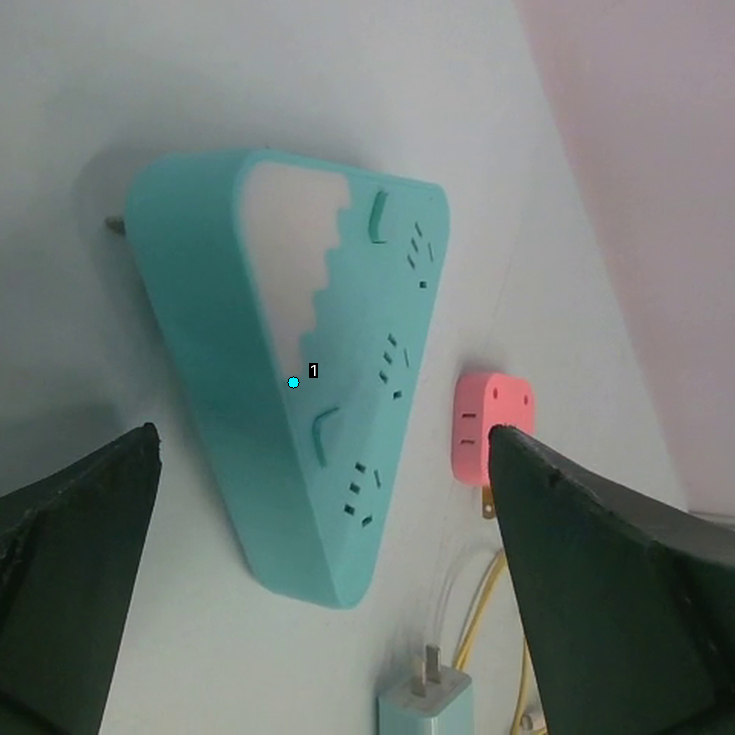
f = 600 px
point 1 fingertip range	0.019 m
